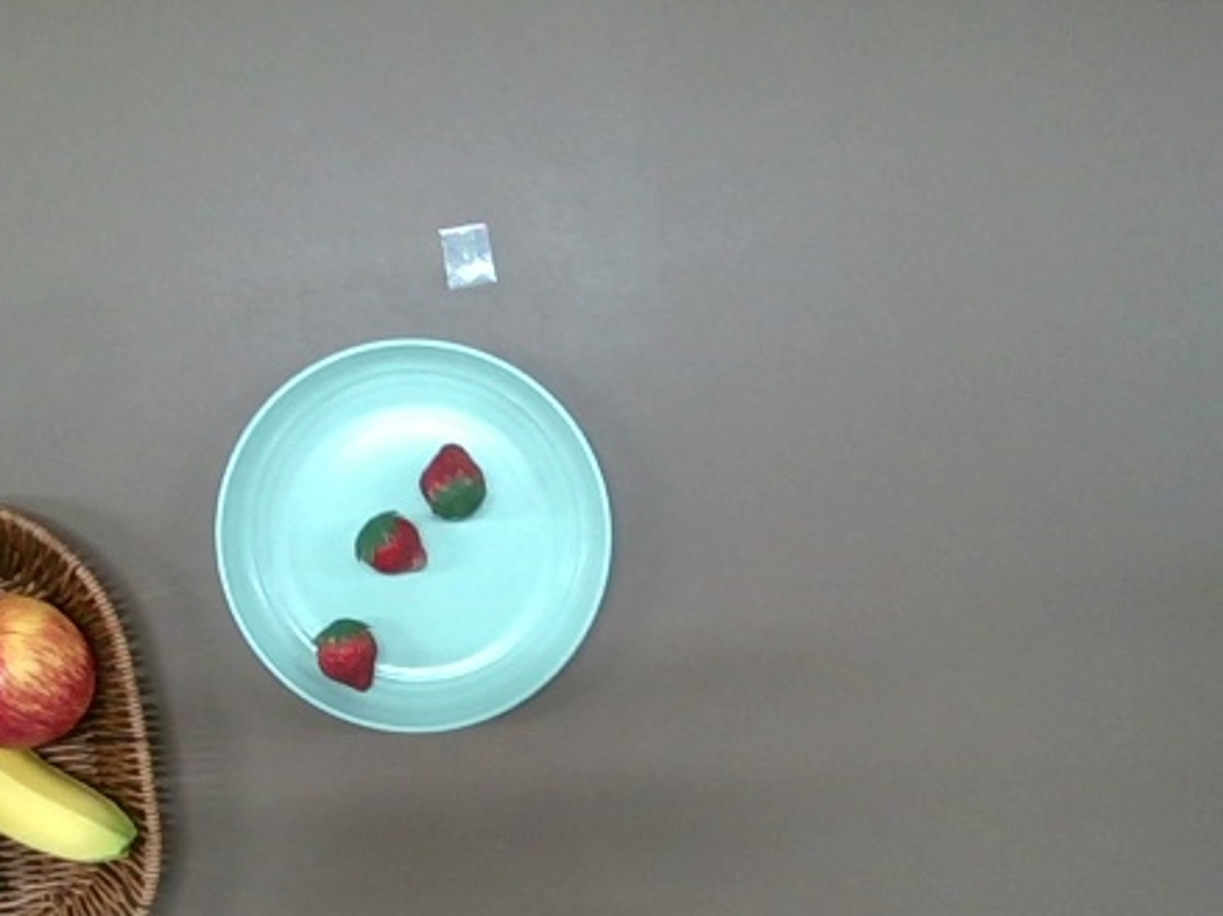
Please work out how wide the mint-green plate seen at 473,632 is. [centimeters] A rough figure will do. 20 cm
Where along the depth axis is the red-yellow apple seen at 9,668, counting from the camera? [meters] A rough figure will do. 0.51 m
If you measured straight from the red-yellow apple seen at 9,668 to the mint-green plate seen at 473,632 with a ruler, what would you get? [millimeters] 226 mm
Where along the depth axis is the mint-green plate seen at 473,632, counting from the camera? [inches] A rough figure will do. 22 in
